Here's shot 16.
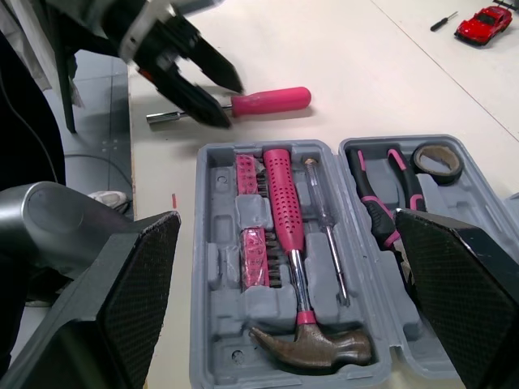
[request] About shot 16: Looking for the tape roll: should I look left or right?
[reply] right
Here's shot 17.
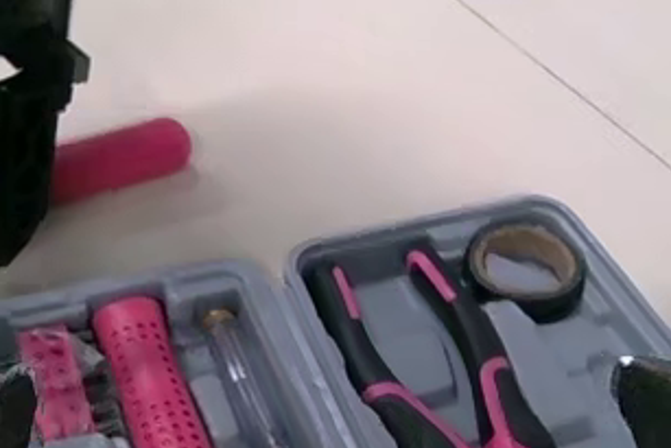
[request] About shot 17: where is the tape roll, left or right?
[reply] right
